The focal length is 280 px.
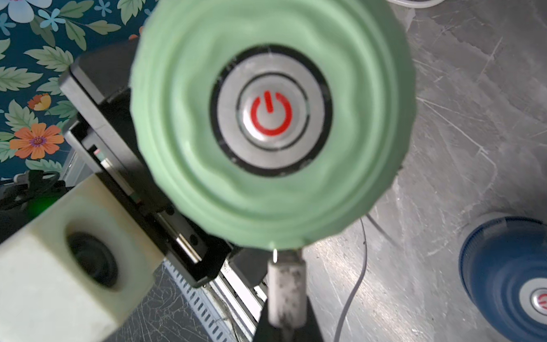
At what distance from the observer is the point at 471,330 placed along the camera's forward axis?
309 millimetres

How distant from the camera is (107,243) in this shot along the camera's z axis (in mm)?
85

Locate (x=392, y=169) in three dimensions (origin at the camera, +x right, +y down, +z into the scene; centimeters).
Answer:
(3.1, -0.1, 7.2)

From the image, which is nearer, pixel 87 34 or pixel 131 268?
pixel 131 268

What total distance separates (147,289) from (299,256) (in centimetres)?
4.9

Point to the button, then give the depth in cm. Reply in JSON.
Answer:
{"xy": [271, 114], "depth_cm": 6.5}

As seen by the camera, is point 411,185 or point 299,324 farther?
point 411,185

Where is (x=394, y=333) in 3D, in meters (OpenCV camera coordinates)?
(0.148, 0.183, 0.346)

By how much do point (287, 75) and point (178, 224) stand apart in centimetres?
10.9

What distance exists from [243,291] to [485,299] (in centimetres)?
31.8

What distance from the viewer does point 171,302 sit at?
51.0 cm

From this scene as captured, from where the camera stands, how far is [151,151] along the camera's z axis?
0.234 ft

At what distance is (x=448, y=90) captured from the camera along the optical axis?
312mm

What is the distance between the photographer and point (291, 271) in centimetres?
7.5

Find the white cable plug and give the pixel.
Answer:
(284, 285)

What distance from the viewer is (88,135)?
0.433 ft

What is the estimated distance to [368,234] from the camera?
35.7 centimetres

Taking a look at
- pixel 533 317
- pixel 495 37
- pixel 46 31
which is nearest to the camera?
pixel 533 317

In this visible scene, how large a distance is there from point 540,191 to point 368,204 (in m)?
0.321
